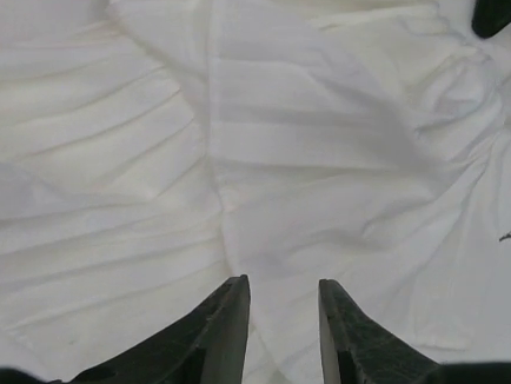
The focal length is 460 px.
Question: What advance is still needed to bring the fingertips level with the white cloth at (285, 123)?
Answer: 160 mm

